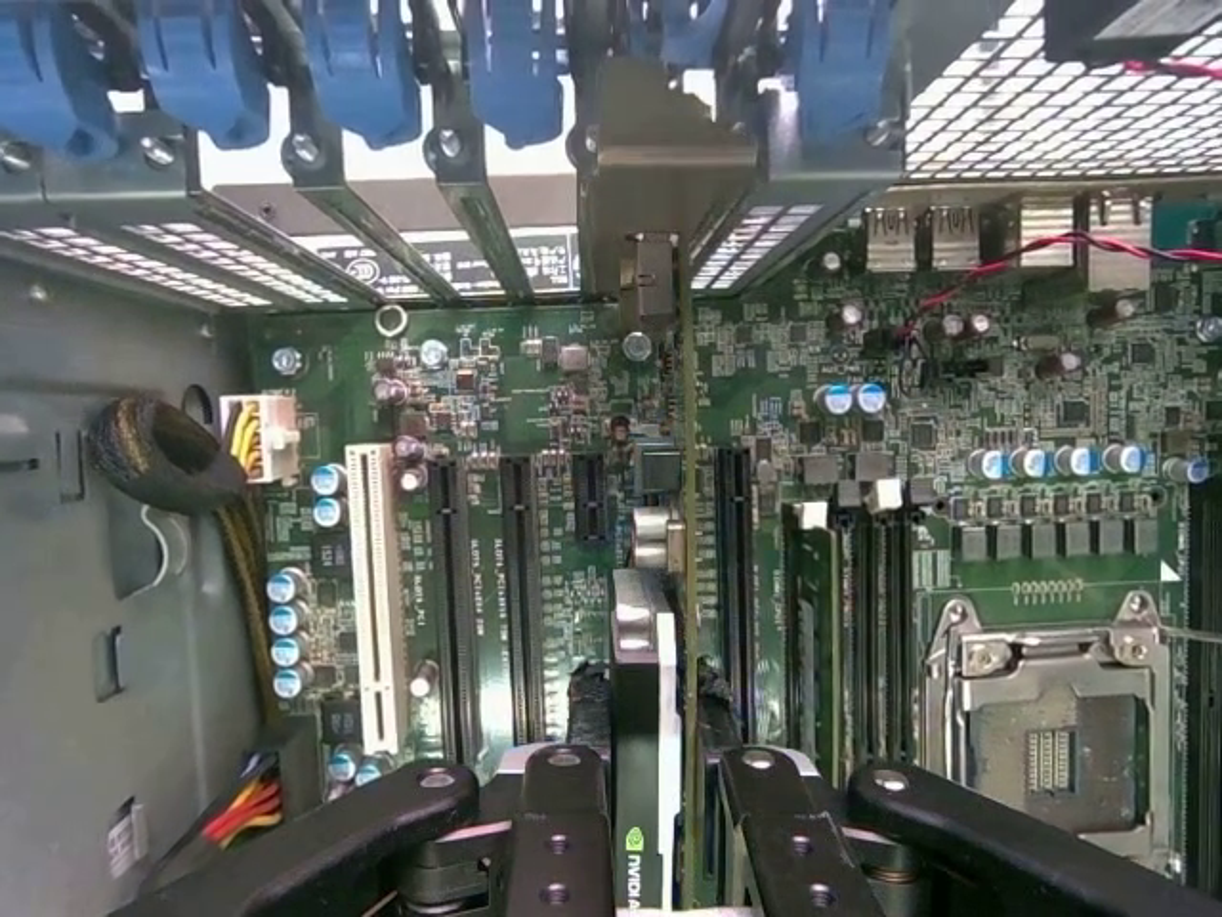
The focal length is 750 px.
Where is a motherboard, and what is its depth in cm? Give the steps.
Pixel: (940, 526)
Opposite edges: (263, 490), (1188, 570)
Size in the image = sqrt((1188 - 263)**2 + (570 - 490)**2) = 928 px
Physical size ~ 27.6 cm
Depth = focal length * physical size / size in the image = 750 * 27.6 / 928 = 22.3 cm
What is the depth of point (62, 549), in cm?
14.6
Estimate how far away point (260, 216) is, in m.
0.122
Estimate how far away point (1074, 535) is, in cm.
21.8
